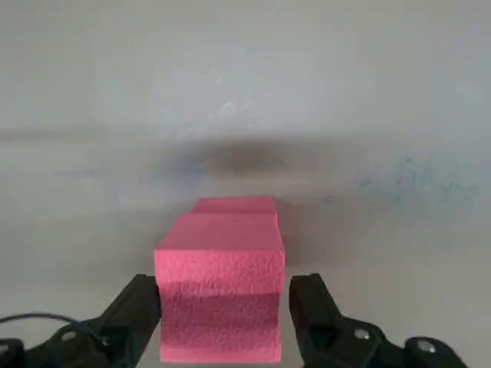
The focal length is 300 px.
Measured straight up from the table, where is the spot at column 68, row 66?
Approx. 0 mm
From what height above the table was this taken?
Approx. 246 mm
